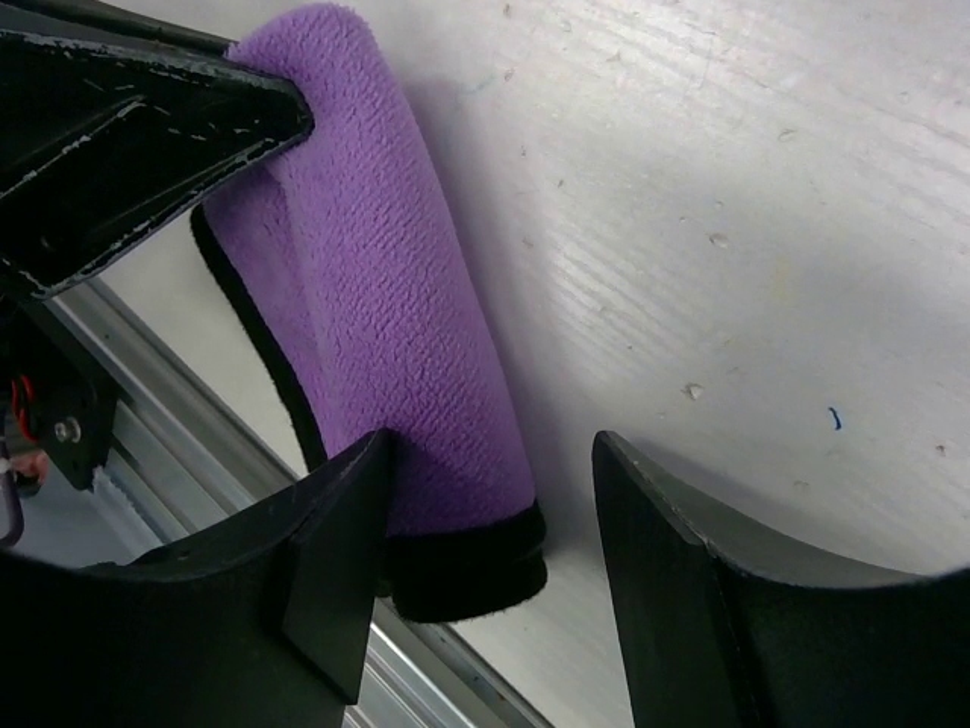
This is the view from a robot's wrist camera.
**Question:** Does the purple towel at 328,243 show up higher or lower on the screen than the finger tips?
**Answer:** higher

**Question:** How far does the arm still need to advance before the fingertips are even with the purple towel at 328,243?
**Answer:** 3.8cm

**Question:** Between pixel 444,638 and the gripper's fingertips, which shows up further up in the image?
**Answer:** the gripper's fingertips

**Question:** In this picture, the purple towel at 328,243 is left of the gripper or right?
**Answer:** left

